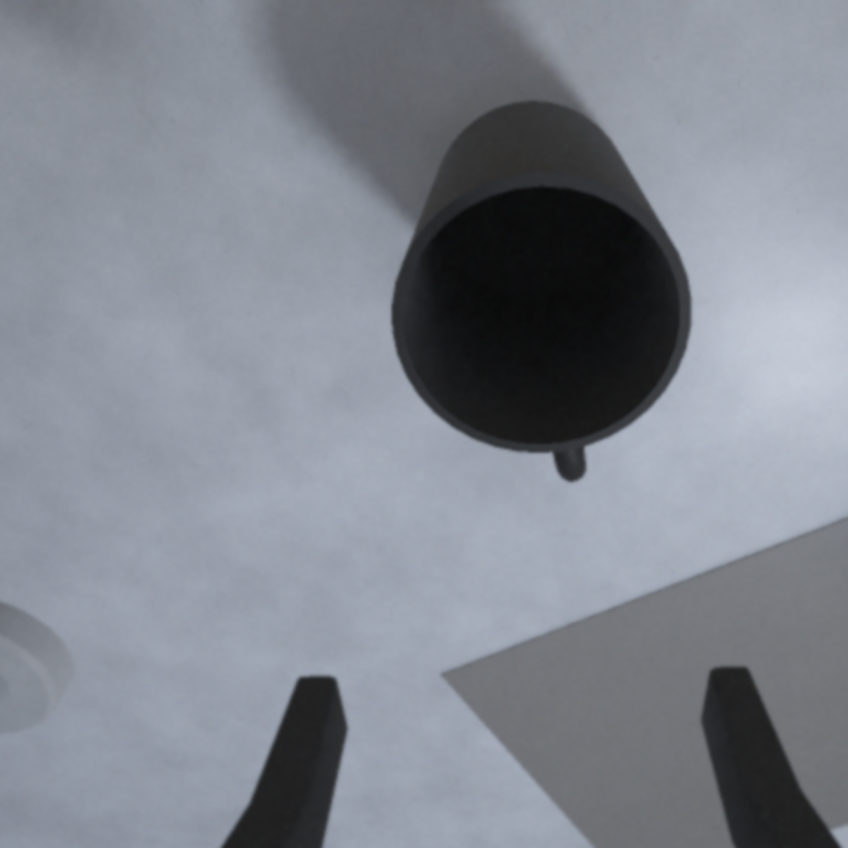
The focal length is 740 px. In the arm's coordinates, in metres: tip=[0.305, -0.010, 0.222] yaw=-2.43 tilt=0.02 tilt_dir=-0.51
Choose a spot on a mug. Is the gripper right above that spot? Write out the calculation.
Mug: at (540, 287)
Going straight down, the gripper lands at: (518, 308)
Error right in the picture ≈ 0.009 m
Error up in the picture ≈ 0.011 m
Picture right, in the arm's axes = (cos(yaw), sin(yaw)) = (cos(-2.43), sin(-2.43)) = (-0.757, -0.653)
Picture up, in the arm's axes = (-sin(yaw), cos(yaw)) = (0.653, -0.757)
Move = error right * picture right + error up * picture up = 0.009 * (-0.757, -0.653) + 0.011 * (0.653, -0.757) = (0.000, -0.014) m
New position = tip + move = (0.305, -0.010) + (0.000, -0.014) = (0.305, -0.024) m
Distance to move = sqrt(0.000^2 + (-0.014)^2) = 0.014 m
Lined up (within 0.02 m)? 0.014 < 0.02, so yes
